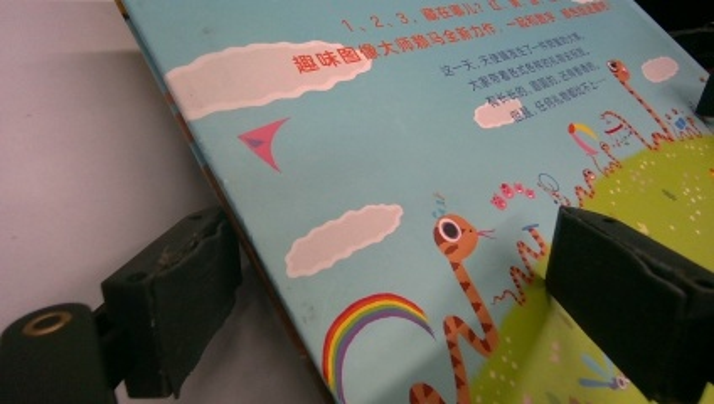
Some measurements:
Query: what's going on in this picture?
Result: a gripper's two black fingers are around a colorful children's book with cartoon snakes, clouds and a rainbow on its cover.
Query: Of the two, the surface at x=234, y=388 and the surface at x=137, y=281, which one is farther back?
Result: the surface at x=234, y=388
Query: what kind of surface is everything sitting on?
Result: it's on a plain, pale greyish surface.
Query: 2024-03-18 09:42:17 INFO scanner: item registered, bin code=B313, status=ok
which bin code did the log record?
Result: the bin code recorded is B313.
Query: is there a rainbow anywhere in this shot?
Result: yes, there's a rainbow printed near the bottom.
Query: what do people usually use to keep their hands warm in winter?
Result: gloves or mittens
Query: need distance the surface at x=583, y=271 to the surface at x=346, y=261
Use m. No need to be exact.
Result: 0.06 meters
